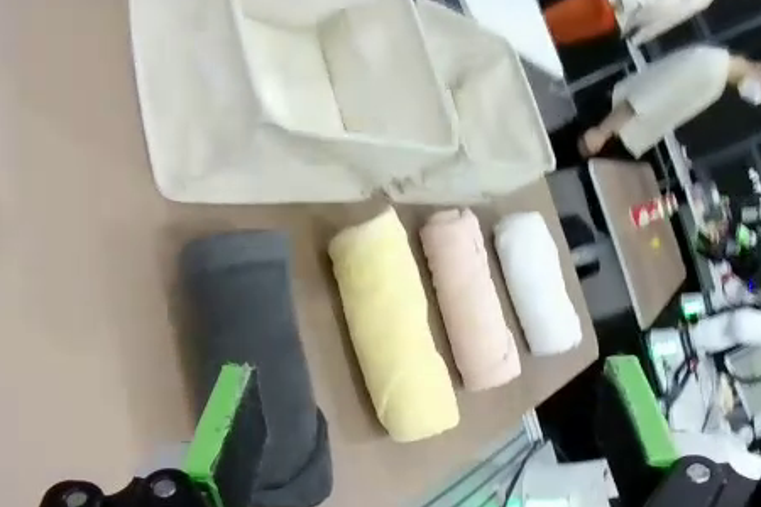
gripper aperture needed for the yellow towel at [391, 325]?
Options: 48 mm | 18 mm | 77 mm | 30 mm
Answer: 77 mm
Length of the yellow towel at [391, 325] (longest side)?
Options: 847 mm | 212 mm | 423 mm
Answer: 212 mm
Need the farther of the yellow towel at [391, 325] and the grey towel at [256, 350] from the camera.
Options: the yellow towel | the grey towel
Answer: the yellow towel
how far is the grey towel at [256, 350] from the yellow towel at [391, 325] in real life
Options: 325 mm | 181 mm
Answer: 181 mm
